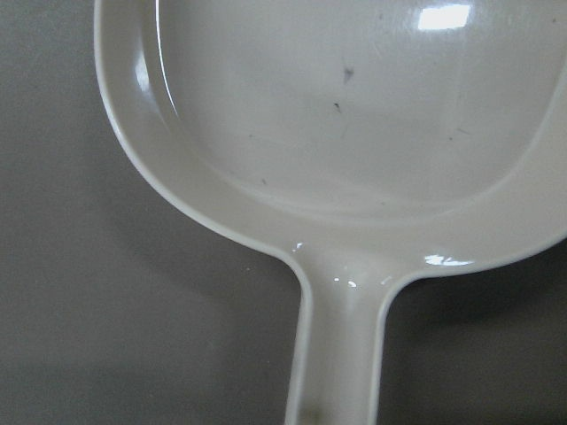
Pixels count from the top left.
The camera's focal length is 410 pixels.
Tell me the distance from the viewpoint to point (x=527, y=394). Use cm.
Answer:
20.9 cm, roughly.
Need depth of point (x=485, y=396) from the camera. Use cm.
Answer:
Close to 20.8 cm.
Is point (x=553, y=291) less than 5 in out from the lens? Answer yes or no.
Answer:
No
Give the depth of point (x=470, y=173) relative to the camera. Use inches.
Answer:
8.0 in from the camera.
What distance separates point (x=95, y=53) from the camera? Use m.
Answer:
It's roughly 0.200 m from the lens.
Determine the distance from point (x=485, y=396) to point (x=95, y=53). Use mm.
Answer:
Looks like 258 mm.
